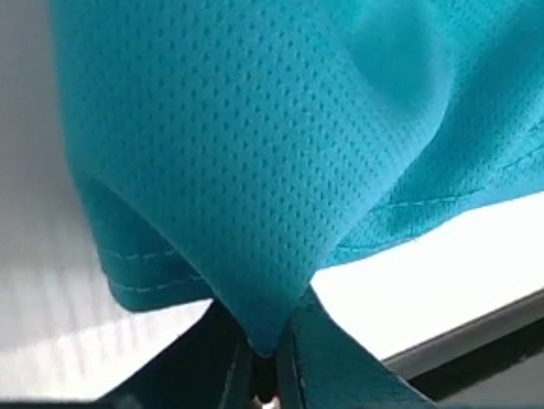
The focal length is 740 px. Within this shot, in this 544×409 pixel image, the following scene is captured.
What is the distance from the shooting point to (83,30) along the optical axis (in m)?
0.093

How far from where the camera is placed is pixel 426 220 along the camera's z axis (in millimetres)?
144

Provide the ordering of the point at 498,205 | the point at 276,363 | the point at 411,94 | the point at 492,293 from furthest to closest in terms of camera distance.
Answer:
the point at 492,293, the point at 498,205, the point at 411,94, the point at 276,363

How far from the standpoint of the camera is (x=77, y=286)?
131 mm

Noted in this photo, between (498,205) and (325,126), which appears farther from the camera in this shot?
(498,205)

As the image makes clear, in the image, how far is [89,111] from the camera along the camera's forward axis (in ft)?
0.328

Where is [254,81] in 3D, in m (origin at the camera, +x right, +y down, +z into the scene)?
(-0.002, -0.016, 0.098)

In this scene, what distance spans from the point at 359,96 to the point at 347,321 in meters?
0.089

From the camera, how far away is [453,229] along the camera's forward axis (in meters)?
0.177

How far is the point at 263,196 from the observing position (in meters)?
0.106

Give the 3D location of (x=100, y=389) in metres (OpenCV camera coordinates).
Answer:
(-0.036, 0.039, 0.155)

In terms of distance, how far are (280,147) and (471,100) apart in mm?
50

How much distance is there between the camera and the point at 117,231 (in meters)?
0.116

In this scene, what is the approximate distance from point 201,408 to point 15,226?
2.13 inches

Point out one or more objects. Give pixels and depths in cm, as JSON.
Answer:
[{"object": "teal t-shirt", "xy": [421, 8], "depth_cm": 11.7}]

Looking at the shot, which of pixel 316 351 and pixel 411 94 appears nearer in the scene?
pixel 316 351

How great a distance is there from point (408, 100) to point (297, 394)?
0.054 metres

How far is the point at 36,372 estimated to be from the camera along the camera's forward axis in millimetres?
142
